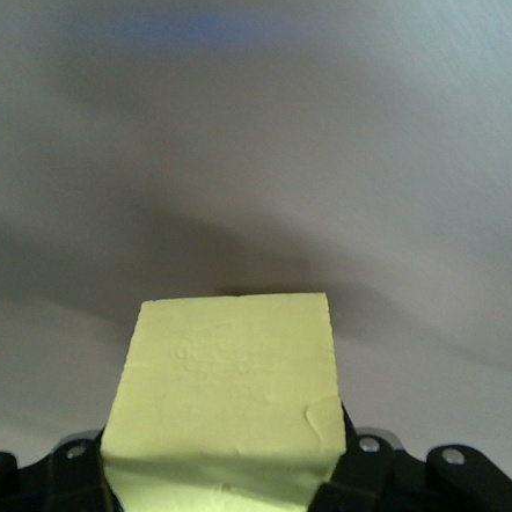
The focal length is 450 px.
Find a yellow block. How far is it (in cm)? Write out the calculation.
Location: (225, 419)
Opposite edges: (111, 408), (339, 400)
Size in the image = sqrt((339 - 111)^2 + (408 - 400)^2) = 228 px
True size ≈ 6.2 cm
Depth = focal length * true size / size in the image = 450 * 6.2 / 228 = 12.2 cm
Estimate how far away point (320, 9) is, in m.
0.13
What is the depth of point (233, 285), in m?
0.18
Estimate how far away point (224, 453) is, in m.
0.11
